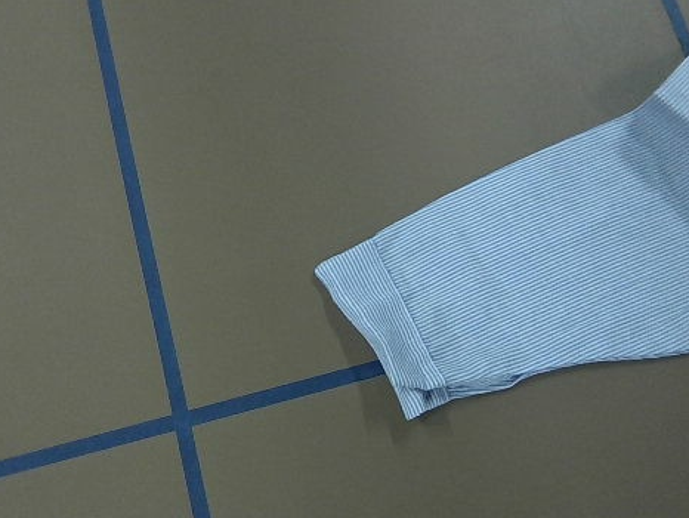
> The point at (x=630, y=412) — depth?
431 mm
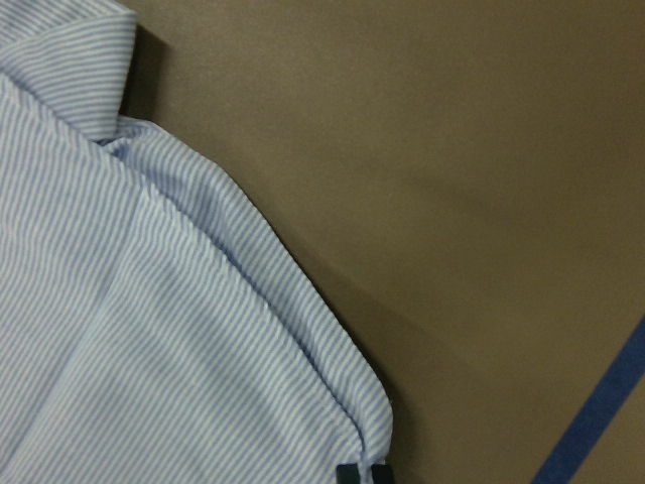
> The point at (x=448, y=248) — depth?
161 mm
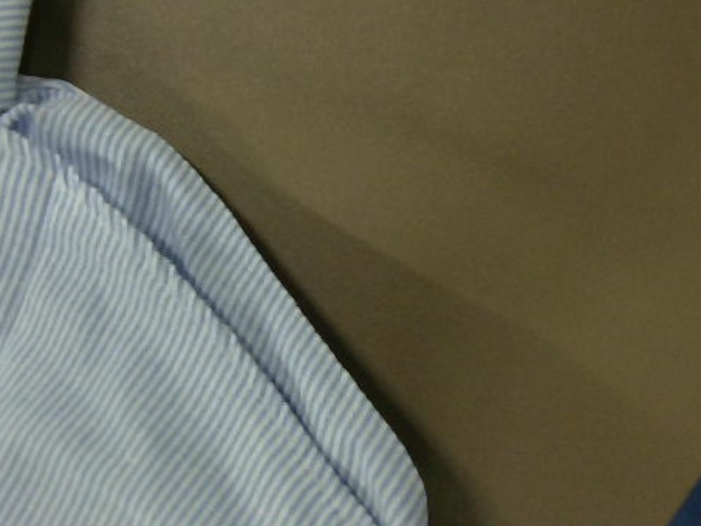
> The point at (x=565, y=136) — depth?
171 mm
